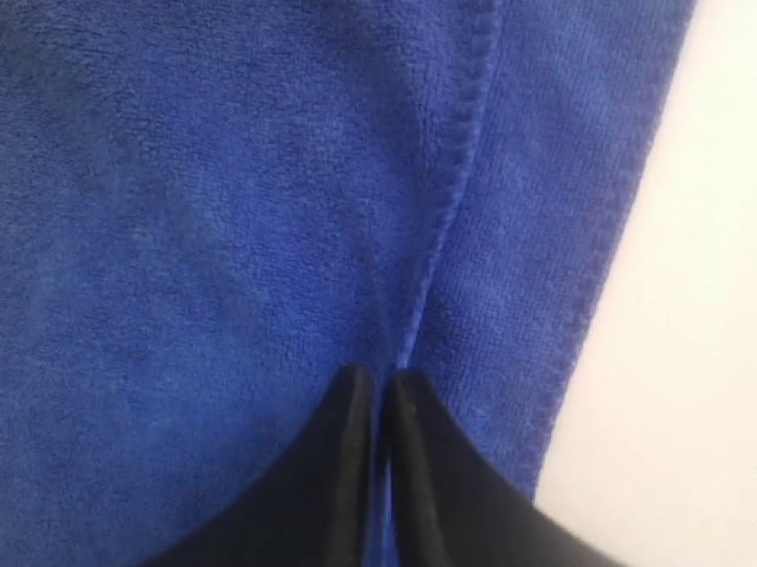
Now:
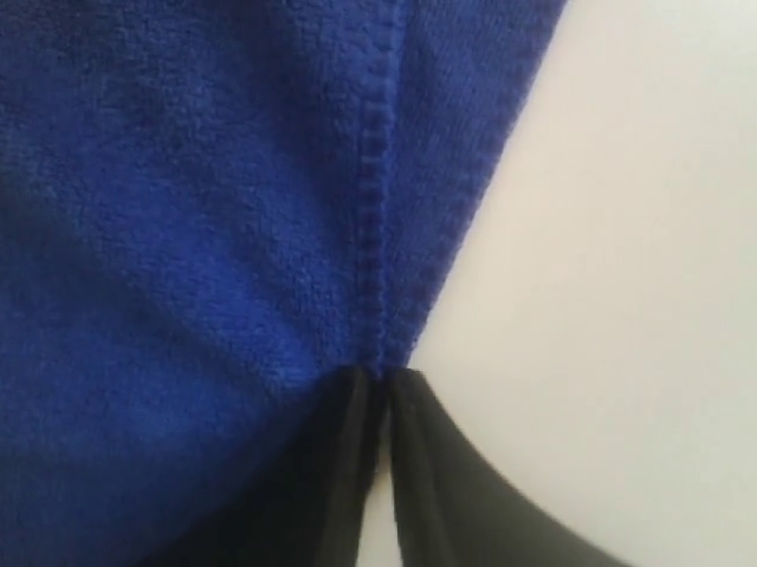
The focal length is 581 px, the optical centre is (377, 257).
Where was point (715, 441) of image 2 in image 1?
out of view
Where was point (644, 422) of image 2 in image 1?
out of view
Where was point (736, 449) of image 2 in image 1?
out of view
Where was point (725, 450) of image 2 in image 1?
out of view
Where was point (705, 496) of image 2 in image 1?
out of view
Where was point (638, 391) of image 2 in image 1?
out of view
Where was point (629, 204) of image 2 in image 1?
out of view
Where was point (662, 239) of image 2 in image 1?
out of view
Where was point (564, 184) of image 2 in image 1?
out of view
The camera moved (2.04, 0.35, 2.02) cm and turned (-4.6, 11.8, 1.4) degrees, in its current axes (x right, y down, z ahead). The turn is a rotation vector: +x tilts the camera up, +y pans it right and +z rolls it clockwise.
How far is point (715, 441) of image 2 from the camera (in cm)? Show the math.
Same point in image 1: out of view, so can't triangulate
Estimated depth: about 12.5 cm
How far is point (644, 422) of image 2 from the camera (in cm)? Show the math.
Same point in image 1: out of view, so can't triangulate
Estimated depth: about 12.4 cm
